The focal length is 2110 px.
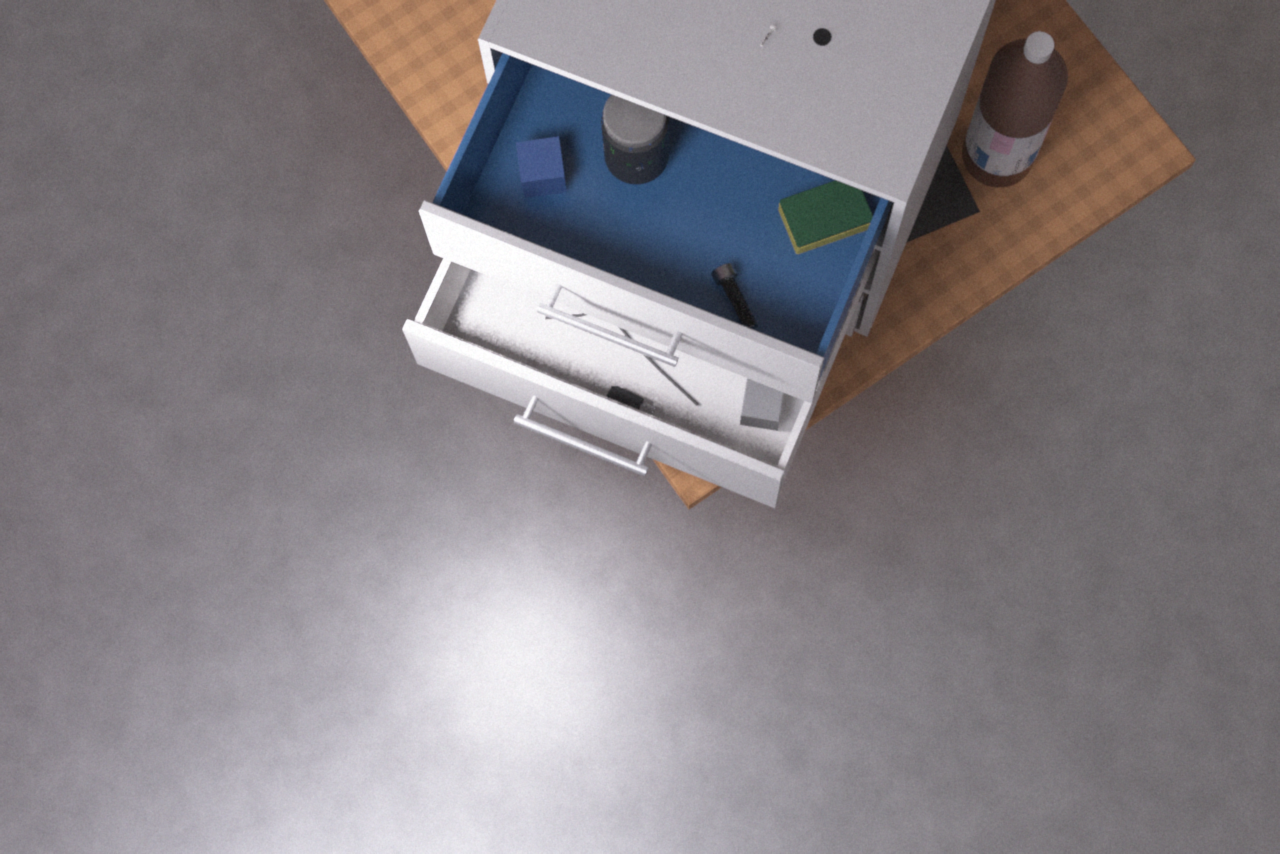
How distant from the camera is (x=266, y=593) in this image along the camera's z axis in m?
3.185

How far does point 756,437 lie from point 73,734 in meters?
1.342

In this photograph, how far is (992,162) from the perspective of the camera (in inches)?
98.19

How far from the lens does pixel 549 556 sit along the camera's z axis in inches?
125.64

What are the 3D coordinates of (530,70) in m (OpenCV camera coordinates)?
(-0.118, -0.386, 2.282)

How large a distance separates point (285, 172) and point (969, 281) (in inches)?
50.63

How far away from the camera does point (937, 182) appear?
2565 millimetres

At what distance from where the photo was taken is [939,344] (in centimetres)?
326.5

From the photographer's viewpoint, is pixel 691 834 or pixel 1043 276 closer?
pixel 691 834

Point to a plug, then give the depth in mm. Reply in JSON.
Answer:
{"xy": [630, 399], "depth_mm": 2325}

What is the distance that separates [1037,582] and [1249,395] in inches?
17.52

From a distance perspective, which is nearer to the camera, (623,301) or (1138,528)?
(623,301)

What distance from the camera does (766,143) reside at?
6.898ft

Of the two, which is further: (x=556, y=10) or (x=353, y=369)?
(x=353, y=369)

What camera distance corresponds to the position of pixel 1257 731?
3.105m

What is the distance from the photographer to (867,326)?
8.145 feet

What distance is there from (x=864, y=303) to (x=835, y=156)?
1.450 ft

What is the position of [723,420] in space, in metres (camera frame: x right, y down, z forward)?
(0.092, -0.007, 2.329)

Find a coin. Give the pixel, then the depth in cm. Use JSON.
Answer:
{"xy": [822, 36], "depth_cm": 212.9}
